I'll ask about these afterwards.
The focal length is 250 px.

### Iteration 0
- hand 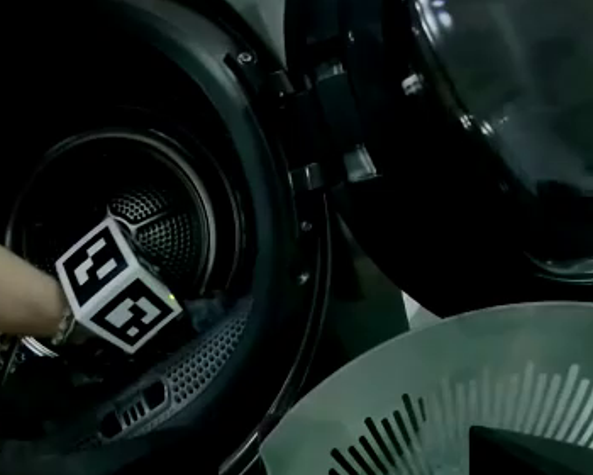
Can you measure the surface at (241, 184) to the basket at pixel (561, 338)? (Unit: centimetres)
28.8 centimeters


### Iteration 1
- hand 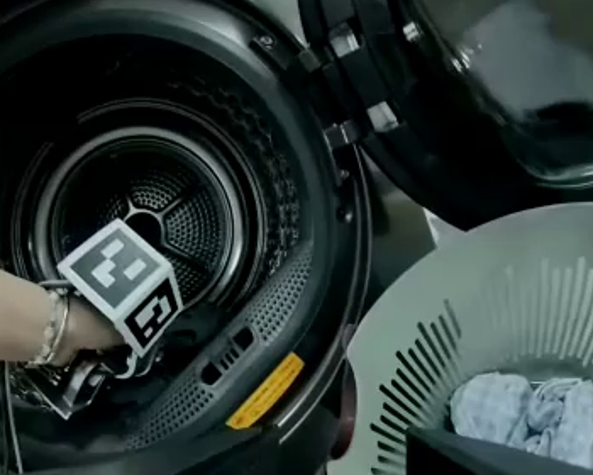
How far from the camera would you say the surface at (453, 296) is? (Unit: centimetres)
24.0 centimeters

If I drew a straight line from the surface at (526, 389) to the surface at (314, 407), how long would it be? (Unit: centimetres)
31.2 centimeters

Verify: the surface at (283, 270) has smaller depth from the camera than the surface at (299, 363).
nope

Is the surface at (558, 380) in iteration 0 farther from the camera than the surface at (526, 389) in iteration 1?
nope

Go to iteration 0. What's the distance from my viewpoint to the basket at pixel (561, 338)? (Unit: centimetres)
12.5 centimeters

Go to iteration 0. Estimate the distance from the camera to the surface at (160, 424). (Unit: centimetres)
16.6 centimeters

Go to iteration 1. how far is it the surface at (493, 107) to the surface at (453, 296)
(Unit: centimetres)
18.8 centimeters

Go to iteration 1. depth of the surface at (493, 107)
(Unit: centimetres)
13.9 centimeters

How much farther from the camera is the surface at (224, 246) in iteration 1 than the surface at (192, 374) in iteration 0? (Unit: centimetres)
47.3 centimeters

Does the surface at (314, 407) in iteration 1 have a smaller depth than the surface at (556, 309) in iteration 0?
nope

